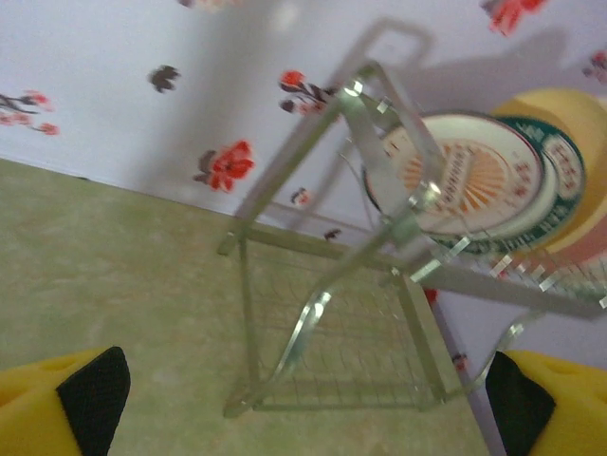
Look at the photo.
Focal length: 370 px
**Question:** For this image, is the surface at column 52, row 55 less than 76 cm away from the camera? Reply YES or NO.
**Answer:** YES

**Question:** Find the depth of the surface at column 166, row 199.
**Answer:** The surface at column 166, row 199 sits about 65.5 cm away.

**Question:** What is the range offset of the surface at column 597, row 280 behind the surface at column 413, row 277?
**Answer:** By about 9.5 cm.

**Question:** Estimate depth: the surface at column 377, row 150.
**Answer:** 37.9 cm or so.

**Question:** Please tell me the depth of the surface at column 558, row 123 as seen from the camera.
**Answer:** I'd estimate 41.1 cm.

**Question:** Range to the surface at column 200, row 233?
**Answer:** That's 65.1 cm.

